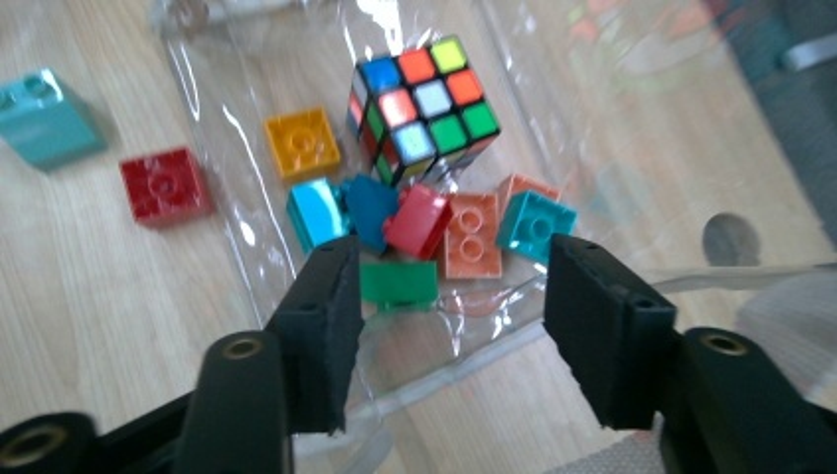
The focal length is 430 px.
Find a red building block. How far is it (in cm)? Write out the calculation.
Pixel: (166, 190)
Edge pixels: (130, 197), (202, 177)
Size in pixels = √((202 - 130)² + (197 - 177)²) = 75 px
Physical size ≈ 3.4 cm
Depth = focal length × physical size / size in pixels = 430 × 3.4 / 75 = 19.5 cm
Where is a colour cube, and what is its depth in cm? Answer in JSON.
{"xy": [423, 121], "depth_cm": 20.2}
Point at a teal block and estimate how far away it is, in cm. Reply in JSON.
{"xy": [50, 133], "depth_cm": 20.1}
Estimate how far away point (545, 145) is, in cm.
28.2
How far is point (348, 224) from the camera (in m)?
0.213
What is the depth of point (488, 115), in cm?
21.2
